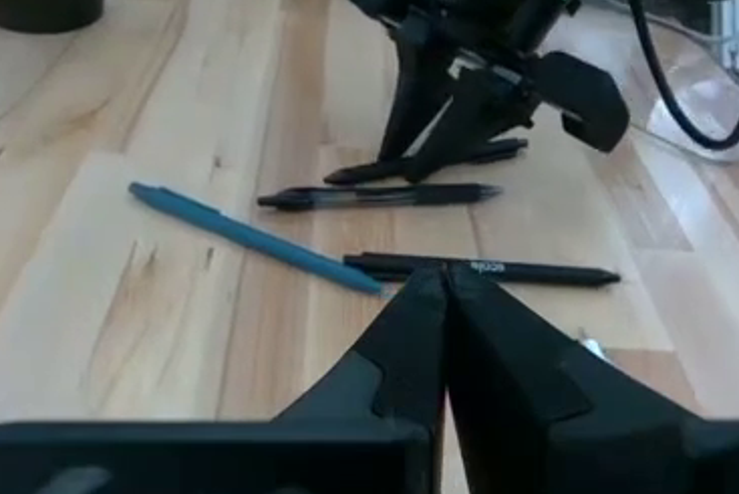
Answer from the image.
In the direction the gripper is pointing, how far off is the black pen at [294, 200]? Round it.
It's 23 cm.
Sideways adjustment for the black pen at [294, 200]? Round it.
Roughly 6 cm to the left for the black pen at [294, 200].
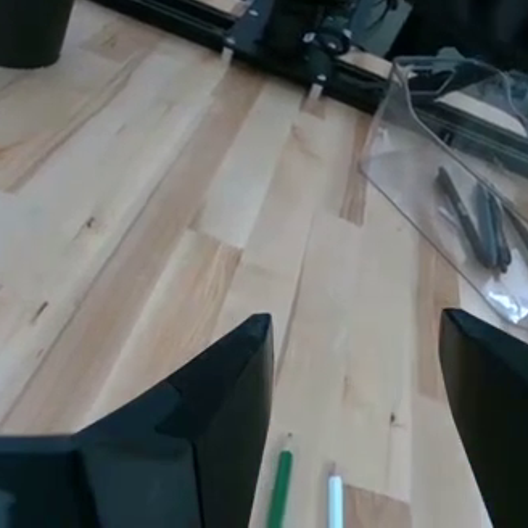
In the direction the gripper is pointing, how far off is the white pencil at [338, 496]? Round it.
It's 11 cm.
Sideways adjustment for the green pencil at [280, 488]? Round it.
Roughly 2 cm to the left for the green pencil at [280, 488].
